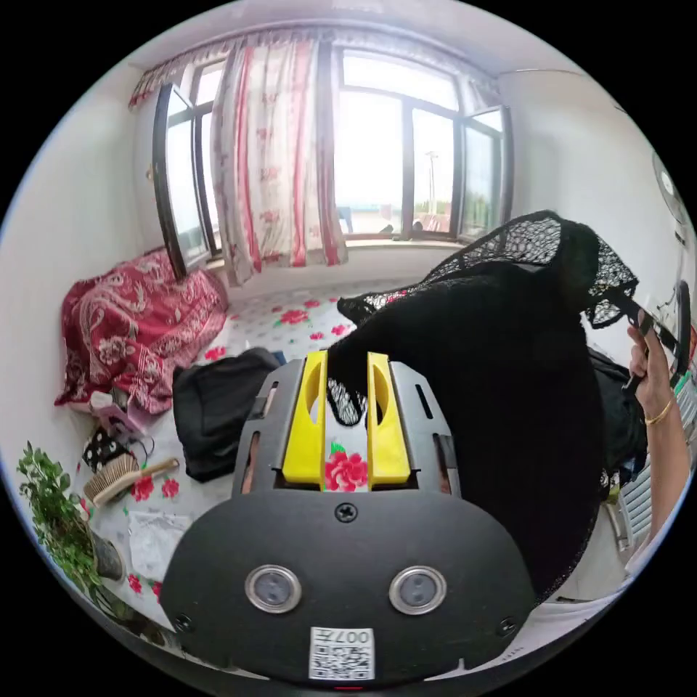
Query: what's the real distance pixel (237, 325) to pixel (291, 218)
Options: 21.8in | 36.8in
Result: 36.8in
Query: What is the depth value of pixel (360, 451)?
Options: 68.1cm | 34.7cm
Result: 68.1cm
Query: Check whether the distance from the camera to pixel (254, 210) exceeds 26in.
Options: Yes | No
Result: Yes
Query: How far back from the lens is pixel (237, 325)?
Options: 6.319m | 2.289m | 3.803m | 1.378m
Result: 1.378m
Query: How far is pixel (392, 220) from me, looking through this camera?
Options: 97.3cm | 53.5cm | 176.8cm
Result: 176.8cm
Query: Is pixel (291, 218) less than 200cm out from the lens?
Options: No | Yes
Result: Yes
